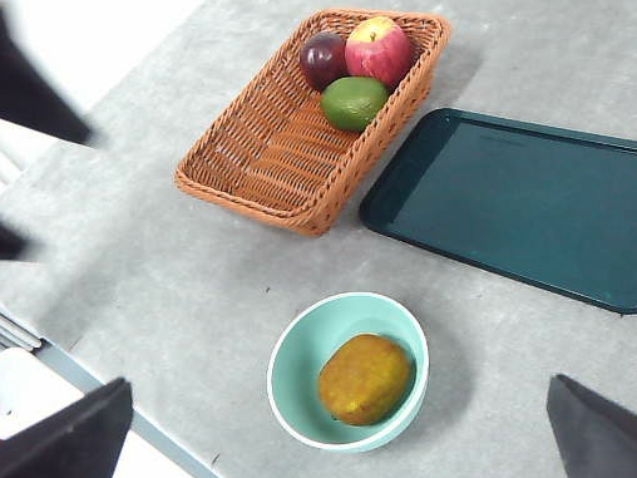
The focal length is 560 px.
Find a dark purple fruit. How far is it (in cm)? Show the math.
Position in the image: (322, 64)
Endpoints: (302, 70), (344, 49)
Apparent size = sqrt((344 - 302)^2 + (70 - 49)^2) = 47 px
Physical size: about 5.4 cm
Depth = focal length * physical size / apparent size = 560 * 5.4 / 47 = 64.3 cm
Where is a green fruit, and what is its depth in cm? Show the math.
Position in the image: (352, 102)
Endpoints: (332, 125), (368, 78)
Apparent size = sqrt((368 - 332)^2 + (125 - 78)^2) = 59 px
Physical size: about 5.8 cm
Depth = focal length * physical size / apparent size = 560 * 5.8 / 59 = 55.1 cm
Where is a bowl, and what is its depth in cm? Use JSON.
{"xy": [339, 316], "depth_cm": 44.9}
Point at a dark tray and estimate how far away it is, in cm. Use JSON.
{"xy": [576, 215], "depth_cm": 46.9}
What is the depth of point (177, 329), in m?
0.543
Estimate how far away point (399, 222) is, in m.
0.525
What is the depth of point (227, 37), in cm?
83.4
